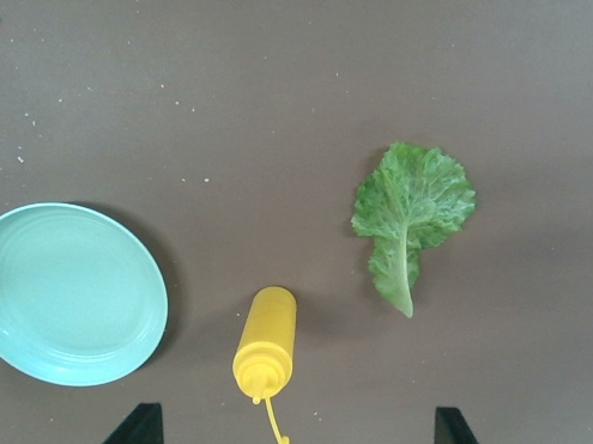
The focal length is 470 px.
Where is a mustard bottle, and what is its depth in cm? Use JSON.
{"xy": [262, 365], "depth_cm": 35.1}
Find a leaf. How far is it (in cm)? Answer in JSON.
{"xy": [415, 201], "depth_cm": 46.0}
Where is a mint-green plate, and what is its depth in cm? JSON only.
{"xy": [65, 295], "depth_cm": 48.2}
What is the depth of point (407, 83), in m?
0.444
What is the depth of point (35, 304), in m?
0.482
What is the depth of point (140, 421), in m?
0.134
